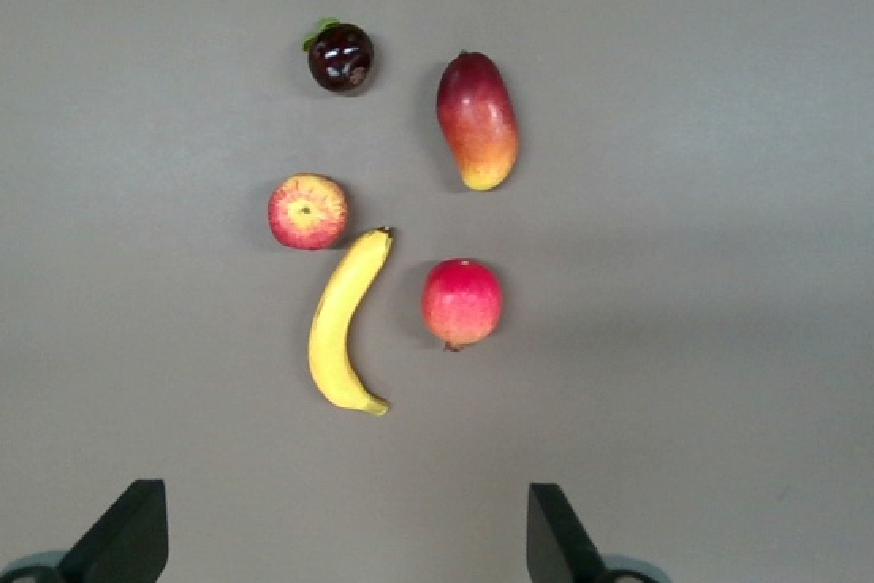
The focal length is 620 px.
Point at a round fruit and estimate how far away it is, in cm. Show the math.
Pixel: (339, 53)
Edges: (338, 22), (338, 91)
Apparent span = 91 − 22 = 69 px
Real span ≈ 5.9 cm
Depth = focal length × real span ÷ apparent span = 620 × 5.9 ÷ 69 = 53.0 cm
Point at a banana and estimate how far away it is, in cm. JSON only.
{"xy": [336, 377], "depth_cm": 60.8}
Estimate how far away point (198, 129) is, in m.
0.610
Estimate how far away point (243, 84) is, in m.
0.602
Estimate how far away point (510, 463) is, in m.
0.649
